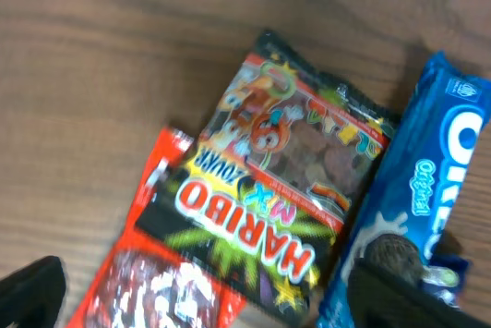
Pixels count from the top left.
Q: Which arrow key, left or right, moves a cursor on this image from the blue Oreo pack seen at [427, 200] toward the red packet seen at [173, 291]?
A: left
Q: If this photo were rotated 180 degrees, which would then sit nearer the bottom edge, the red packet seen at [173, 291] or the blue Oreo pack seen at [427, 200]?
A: the blue Oreo pack
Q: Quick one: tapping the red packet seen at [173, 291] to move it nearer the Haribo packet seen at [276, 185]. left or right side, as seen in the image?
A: left
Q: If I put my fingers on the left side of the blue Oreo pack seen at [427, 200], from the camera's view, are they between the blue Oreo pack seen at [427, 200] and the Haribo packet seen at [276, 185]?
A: yes
